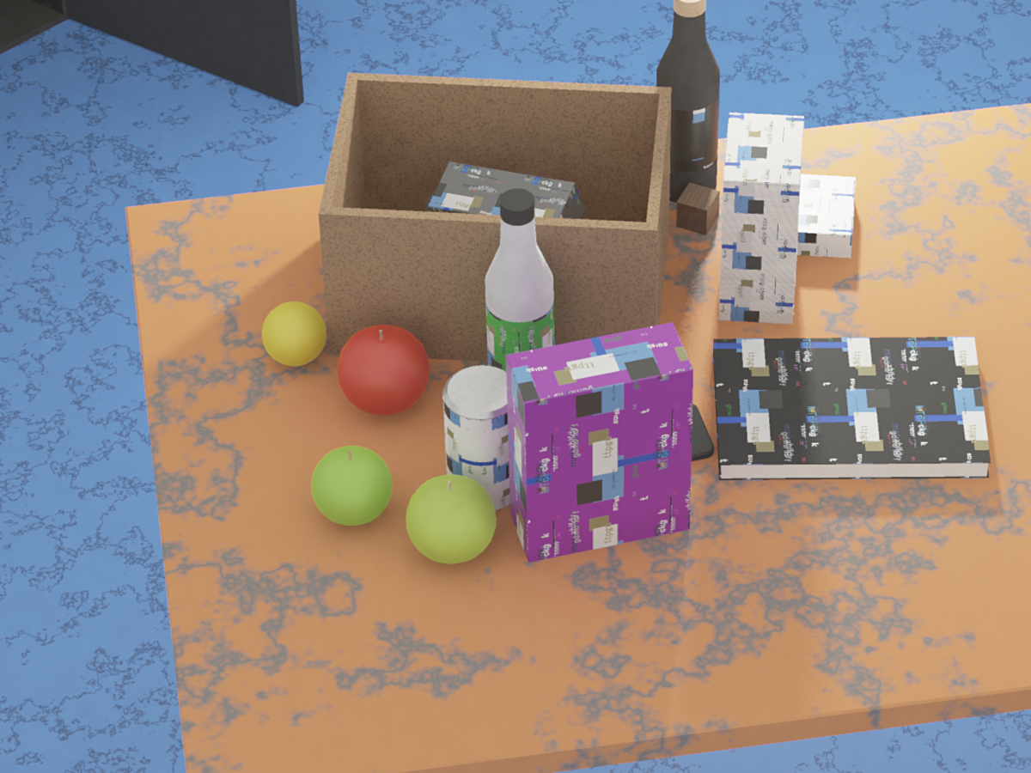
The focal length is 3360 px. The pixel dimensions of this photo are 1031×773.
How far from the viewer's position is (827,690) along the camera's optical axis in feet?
9.134

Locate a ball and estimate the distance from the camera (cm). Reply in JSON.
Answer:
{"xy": [294, 333], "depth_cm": 303.7}

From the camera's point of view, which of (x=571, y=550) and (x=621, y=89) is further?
(x=621, y=89)

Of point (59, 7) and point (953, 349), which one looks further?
point (59, 7)

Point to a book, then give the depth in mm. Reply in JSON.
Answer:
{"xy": [849, 409], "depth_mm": 2995}

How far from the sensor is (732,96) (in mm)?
4331

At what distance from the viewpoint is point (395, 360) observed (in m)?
2.979

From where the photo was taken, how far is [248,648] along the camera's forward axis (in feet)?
9.285

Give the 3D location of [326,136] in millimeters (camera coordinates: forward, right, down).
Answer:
(4288, -241, -319)

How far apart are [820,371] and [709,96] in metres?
0.298

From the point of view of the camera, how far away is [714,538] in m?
2.912

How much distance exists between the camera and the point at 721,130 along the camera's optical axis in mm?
4283

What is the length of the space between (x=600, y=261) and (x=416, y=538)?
1.017 feet

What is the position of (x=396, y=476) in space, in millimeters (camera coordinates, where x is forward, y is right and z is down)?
(2974, -105, 79)

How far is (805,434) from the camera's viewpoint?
9.756 feet

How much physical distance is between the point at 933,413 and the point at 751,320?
0.211m

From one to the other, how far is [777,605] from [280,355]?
52.4 cm

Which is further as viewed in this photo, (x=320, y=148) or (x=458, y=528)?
(x=320, y=148)

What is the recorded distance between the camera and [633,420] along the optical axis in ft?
9.213
